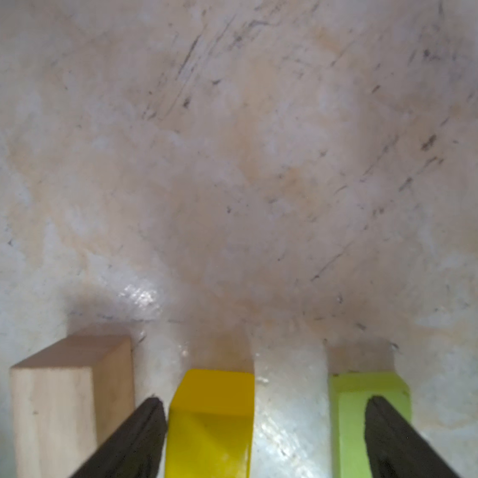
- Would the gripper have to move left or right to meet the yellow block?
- Compared with the jaws, the yellow block is off to the left.
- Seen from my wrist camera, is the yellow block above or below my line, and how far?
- Looking through the wrist camera, the vertical separation between the gripper's forward line and the yellow block is 0.009 m down.
